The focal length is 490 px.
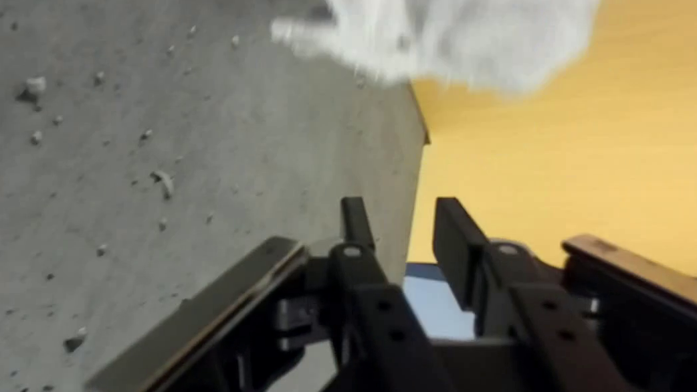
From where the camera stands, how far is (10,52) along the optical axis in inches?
8.01

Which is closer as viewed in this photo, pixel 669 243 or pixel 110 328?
pixel 110 328

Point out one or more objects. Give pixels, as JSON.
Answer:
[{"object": "pale gray cloth", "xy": [473, 20]}]

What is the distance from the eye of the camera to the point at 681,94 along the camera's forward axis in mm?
627

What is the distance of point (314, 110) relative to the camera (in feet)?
1.470

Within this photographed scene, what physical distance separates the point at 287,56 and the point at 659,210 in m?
0.710

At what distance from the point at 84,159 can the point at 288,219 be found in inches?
7.31

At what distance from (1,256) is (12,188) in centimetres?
2.9

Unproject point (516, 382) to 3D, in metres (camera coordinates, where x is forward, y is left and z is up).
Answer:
(0.087, -0.029, -0.032)

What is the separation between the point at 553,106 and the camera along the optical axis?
687mm

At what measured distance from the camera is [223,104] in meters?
0.333

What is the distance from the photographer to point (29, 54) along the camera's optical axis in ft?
0.693

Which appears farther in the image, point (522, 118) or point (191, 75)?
point (522, 118)

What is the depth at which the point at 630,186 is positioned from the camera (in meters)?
0.796

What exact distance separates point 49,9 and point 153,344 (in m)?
0.201

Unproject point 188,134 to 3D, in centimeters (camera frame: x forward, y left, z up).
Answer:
(30.1, 10.0, 3.8)

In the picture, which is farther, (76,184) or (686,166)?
(686,166)

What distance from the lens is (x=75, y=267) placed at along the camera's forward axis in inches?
9.09
